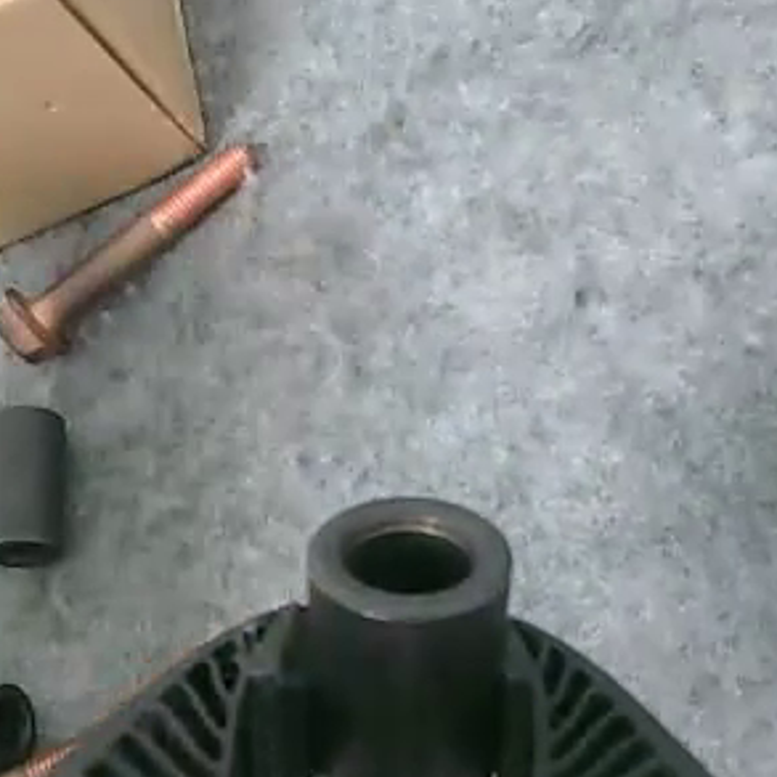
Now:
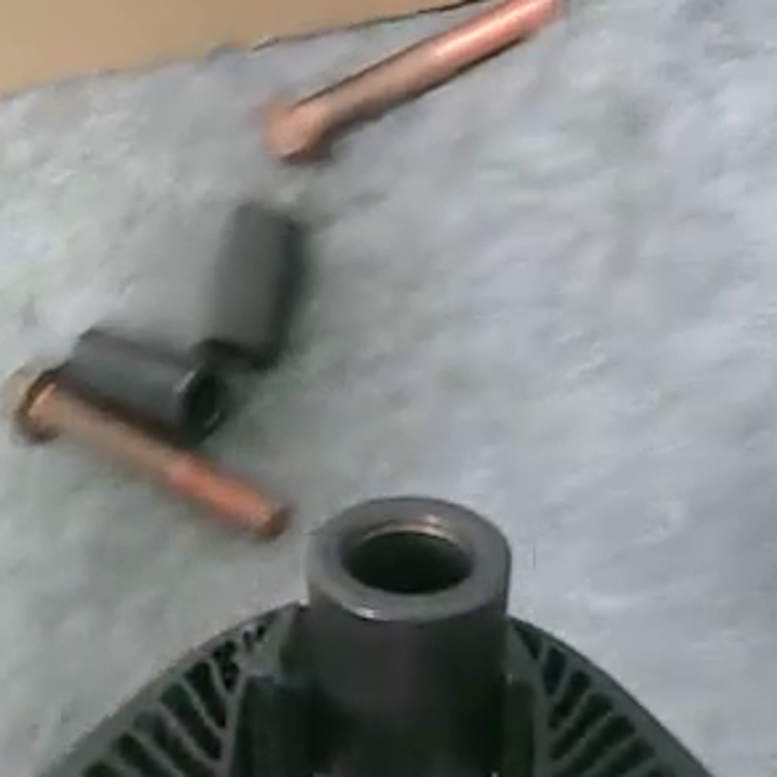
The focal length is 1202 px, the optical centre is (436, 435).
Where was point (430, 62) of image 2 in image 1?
[151, 233]
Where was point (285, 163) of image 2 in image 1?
[32, 361]
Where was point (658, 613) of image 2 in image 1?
hidden
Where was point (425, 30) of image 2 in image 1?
[139, 205]
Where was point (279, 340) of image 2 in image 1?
[61, 529]
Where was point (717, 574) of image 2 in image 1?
hidden
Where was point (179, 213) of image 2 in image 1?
out of view
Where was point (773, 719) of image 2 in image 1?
hidden
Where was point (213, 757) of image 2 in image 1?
on the gripper
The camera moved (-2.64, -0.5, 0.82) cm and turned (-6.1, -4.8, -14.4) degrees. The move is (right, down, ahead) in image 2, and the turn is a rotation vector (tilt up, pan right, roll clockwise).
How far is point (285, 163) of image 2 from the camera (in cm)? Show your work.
Match in image 1: (32, 361)
Lens distortion: small
Corrected for the turn = (32, 361) rotated by (6.1, 4.8, 14.4) degrees = (181, 150)
Disparity in x = 181 - 285 = -104 px
Pixels from centre = 181 - 436 = -255 px
Depth = (focal length * move right - pixels from centre * move ahead) / disparity = (1202 * (-2.64) - (-255) * 0.82) / (-104) = (-3173.28 - (-209.1)) / (-104) = -2964.18 / (-104) = 28.5 cm
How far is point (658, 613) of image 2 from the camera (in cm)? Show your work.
Match in image 1: hidden, so can't triangulate
Estimated depth: about 22.7 cm
